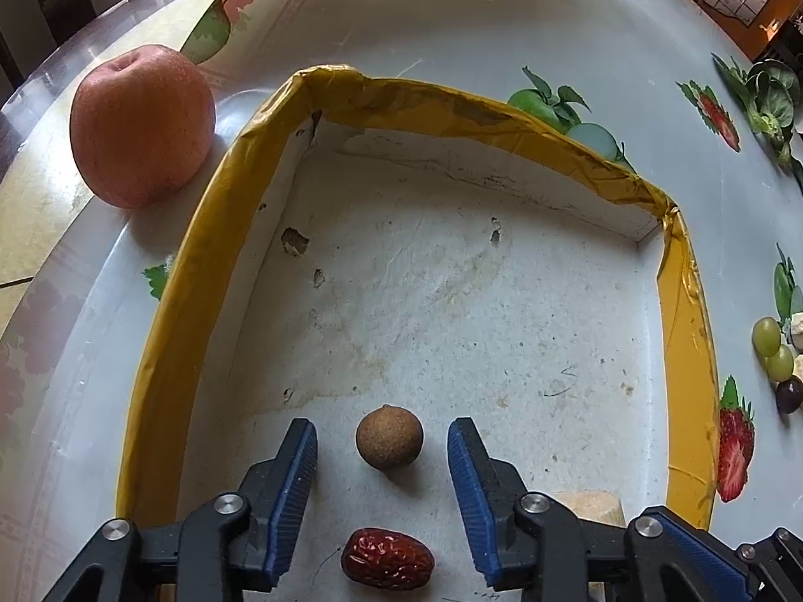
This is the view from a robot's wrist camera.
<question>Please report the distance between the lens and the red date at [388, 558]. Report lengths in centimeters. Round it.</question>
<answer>Roughly 10 centimeters.</answer>
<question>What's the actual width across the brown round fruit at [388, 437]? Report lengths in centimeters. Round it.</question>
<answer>Roughly 2 centimeters.</answer>
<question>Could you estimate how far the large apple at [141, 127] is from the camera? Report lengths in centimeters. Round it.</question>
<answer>Roughly 11 centimeters.</answer>
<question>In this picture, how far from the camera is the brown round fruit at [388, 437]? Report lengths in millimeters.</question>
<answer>Roughly 114 millimeters.</answer>
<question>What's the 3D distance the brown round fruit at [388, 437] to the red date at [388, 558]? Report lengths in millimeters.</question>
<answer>Roughly 39 millimeters.</answer>
